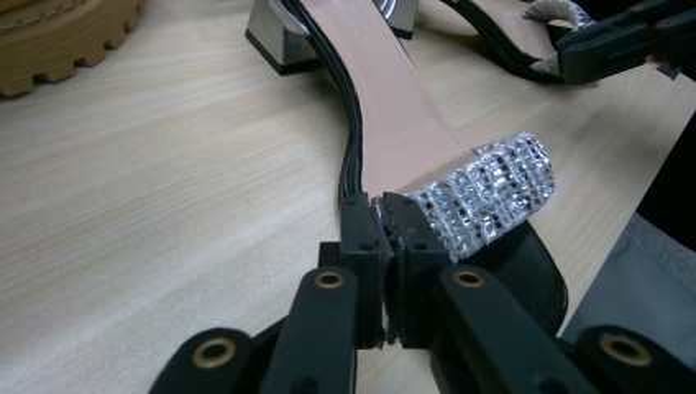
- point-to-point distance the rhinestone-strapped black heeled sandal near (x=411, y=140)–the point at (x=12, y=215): 17cm
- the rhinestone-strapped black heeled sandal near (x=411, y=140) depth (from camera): 19cm
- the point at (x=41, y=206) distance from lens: 13cm
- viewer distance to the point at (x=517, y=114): 27cm
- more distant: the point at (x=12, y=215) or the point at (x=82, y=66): the point at (x=82, y=66)
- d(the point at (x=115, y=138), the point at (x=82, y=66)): 5cm
